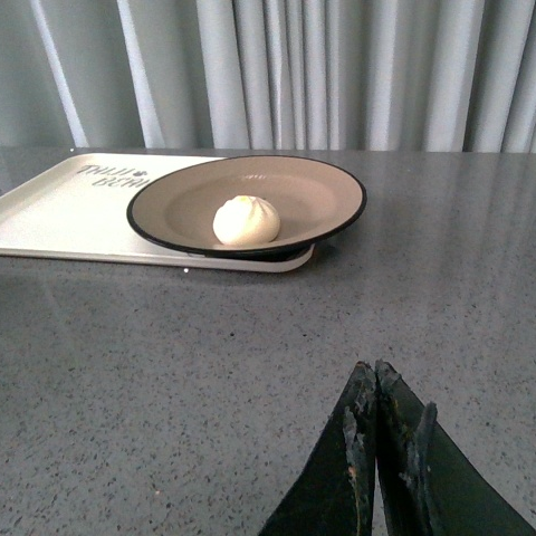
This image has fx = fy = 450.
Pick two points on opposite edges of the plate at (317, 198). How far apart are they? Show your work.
Physical span ≈ 21.5 cm
Edges: (127, 207), (364, 207)
Apparent span = 364 − 127 = 237 px
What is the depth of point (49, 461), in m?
0.244
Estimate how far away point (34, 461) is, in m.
0.244
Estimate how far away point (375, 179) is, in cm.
60.4
